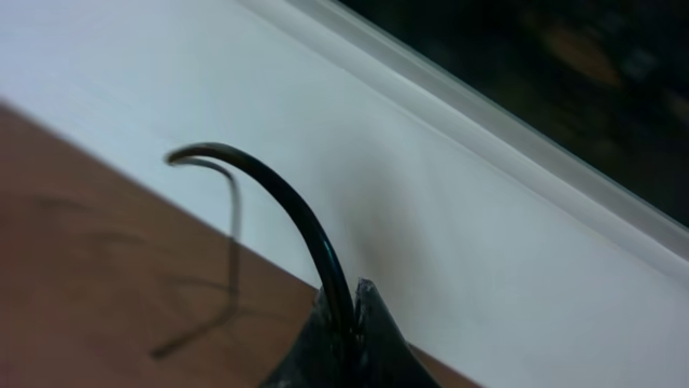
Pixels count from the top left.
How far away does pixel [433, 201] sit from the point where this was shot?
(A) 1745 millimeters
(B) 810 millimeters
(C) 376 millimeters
C
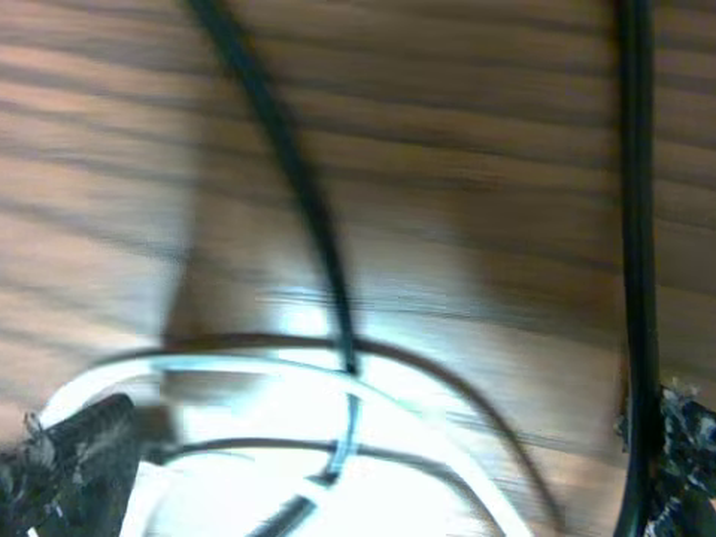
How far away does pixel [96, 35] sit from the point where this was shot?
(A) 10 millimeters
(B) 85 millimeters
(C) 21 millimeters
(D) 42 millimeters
B
